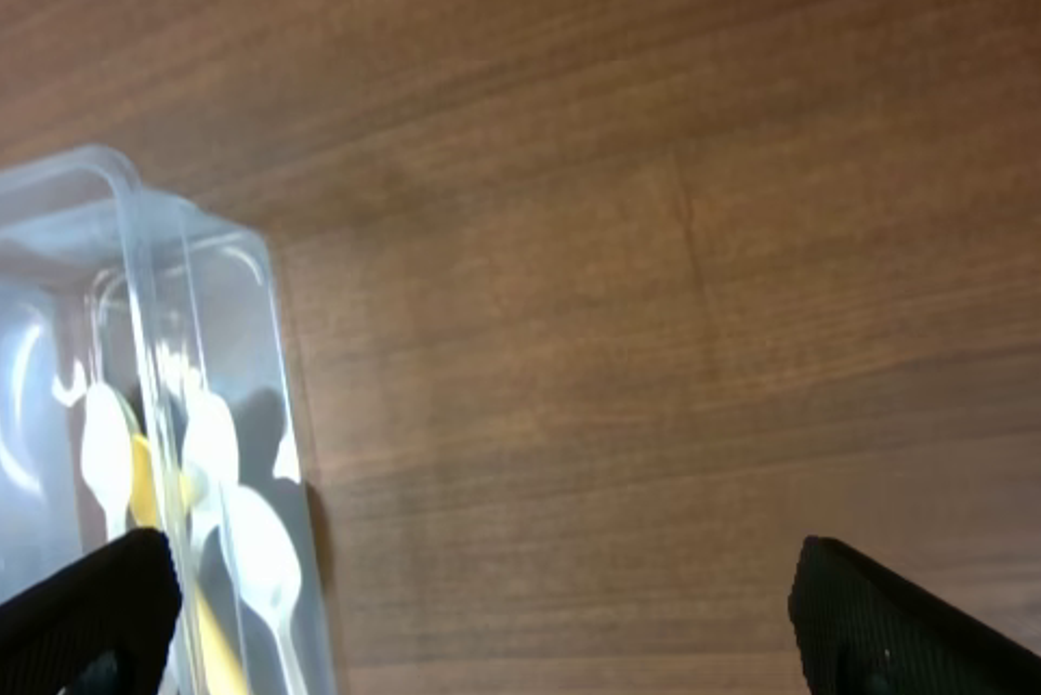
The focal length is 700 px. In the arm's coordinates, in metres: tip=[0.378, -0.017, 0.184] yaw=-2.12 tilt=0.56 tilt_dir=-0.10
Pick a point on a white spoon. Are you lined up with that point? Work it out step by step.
White spoon: at (260, 559)
Going straight down, the gripper lands at: (611, 430)
Gap right in the image ≈ -0.161 m
Gap up in the image ≈ -0.066 m
Image right, in the arm's axes = (cos(yaw), sin(yaw)) = (cos(-2.12), sin(-2.12)) = (-0.522, -0.853)
Image up, in the arm's axes = (-sin(yaw), cos(yaw)) = (0.853, -0.522)
Move = gap right × image right + gap up × image up = -0.161 × (-0.522, -0.853) + (-0.066) × (0.853, -0.522) = (0.028, 0.172) m
Target = tip + move = (0.378, -0.017) + (0.028, 0.172) = (0.406, 0.155) m
Length of the move = √(0.028² + 0.172²) = 0.174 m
Lined up (within 0.02 m)? 0.174 ≥ 0.02, so no
